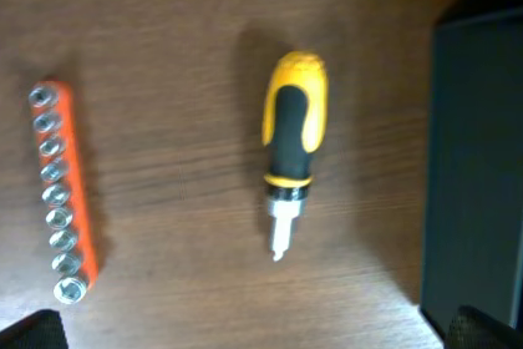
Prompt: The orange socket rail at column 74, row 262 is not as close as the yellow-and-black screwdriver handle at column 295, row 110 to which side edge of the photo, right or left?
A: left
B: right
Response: B

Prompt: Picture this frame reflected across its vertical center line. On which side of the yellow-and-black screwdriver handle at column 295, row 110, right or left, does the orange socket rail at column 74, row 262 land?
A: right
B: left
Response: A

